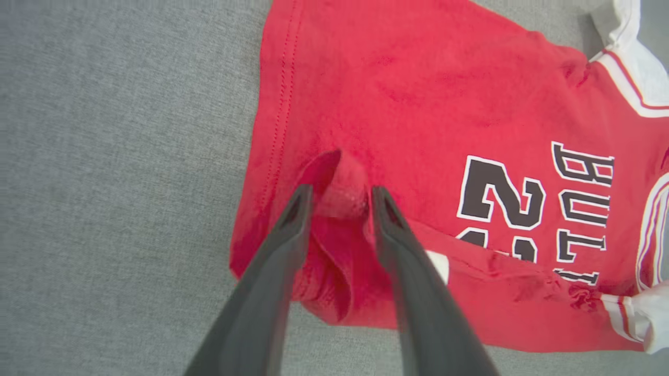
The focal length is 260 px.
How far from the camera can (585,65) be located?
0.182m

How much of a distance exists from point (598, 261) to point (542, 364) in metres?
0.107

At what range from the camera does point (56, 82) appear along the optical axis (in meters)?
0.119

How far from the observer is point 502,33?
16.5cm

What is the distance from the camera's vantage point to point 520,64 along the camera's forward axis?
0.164m

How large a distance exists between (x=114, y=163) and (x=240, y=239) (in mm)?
76

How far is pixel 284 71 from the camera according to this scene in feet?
0.462

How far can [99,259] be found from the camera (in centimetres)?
12.8

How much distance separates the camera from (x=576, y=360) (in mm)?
234

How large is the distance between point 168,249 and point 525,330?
0.270 metres

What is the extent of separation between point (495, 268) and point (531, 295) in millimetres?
57

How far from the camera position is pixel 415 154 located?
17.1 centimetres

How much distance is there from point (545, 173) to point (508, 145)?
4.5 centimetres

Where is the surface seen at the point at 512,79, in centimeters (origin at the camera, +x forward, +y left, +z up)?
(16.8, -12.1, 6.8)

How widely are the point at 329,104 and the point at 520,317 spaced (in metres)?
0.225

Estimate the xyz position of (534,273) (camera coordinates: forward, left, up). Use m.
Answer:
(0.185, -0.151, -0.071)

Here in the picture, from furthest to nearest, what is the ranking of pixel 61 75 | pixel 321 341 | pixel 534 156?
1. pixel 534 156
2. pixel 321 341
3. pixel 61 75

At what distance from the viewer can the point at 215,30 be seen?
0.446 ft

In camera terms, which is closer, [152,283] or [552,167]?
[152,283]

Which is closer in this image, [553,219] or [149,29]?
[149,29]

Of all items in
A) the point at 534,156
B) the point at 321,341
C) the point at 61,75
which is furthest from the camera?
the point at 534,156

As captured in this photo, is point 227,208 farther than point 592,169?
No

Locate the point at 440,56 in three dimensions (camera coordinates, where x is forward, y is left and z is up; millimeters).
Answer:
(161, -69, 79)
